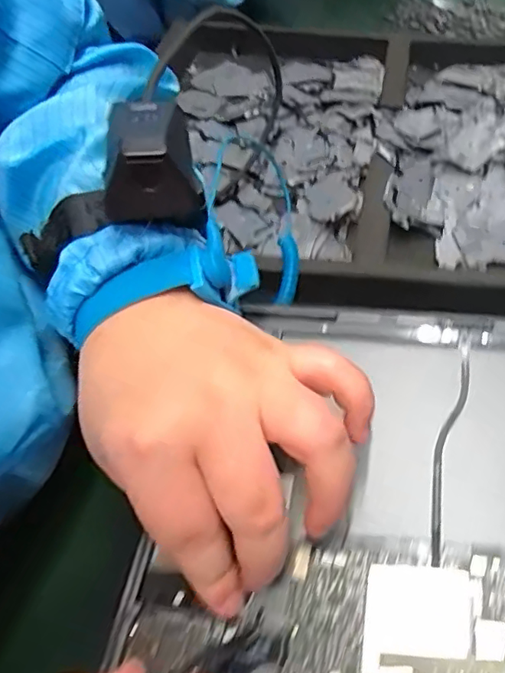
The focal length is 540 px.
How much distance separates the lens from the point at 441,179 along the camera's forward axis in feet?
1.157

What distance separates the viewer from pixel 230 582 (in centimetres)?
21.6

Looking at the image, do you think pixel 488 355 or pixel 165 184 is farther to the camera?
pixel 488 355

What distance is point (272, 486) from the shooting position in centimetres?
19.4

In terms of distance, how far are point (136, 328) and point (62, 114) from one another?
127 millimetres

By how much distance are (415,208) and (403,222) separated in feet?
0.064

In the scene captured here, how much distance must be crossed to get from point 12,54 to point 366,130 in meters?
0.239

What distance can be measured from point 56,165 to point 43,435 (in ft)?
0.402

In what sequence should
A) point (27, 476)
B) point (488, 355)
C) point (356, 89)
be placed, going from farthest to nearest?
point (356, 89) → point (27, 476) → point (488, 355)

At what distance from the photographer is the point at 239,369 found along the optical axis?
20.7 cm

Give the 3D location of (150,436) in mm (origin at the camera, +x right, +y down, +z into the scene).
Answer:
(-29, 30, 192)

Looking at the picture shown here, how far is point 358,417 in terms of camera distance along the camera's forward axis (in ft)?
0.686

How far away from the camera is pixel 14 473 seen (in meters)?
0.259

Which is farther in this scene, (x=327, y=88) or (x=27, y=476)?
(x=327, y=88)

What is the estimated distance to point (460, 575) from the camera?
207 millimetres

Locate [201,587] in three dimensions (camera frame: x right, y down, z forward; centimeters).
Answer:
(-1.3, 8.7, 21.1)

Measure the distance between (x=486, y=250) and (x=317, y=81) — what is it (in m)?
0.238

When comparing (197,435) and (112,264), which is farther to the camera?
(112,264)

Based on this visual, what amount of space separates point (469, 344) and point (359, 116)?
25.2cm

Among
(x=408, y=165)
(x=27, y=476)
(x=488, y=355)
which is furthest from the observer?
(x=408, y=165)

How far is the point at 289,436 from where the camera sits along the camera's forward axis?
0.629 ft

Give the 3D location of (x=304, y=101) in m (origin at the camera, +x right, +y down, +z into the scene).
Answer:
(0.047, -0.201, 0.441)

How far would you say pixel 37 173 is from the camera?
0.280 meters
